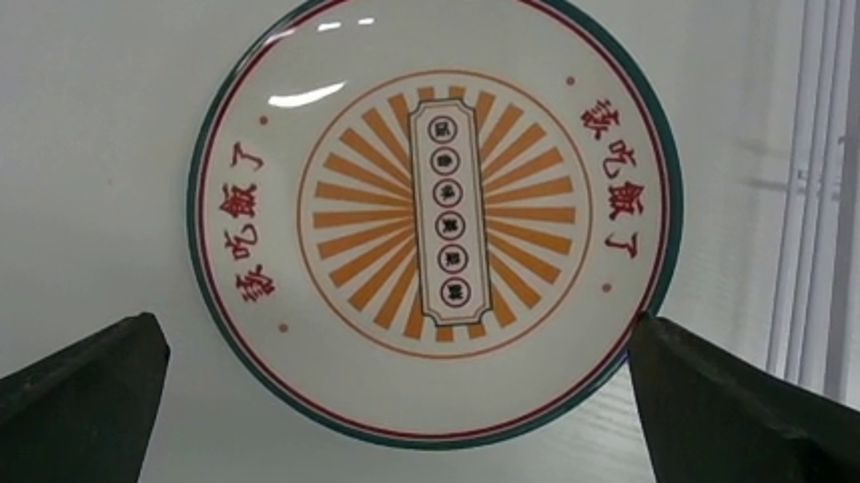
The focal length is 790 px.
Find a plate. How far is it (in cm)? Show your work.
Location: (436, 195)
Edges: (189, 207), (682, 207)
Span in pixels = 682 - 189 = 493 px
Real span ~ 20.1 cm
Depth = focal length * real span / span in pixels = 790 * 20.1 / 493 = 32.2 cm
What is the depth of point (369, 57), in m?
0.345
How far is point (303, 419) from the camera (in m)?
0.327
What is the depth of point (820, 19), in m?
0.347
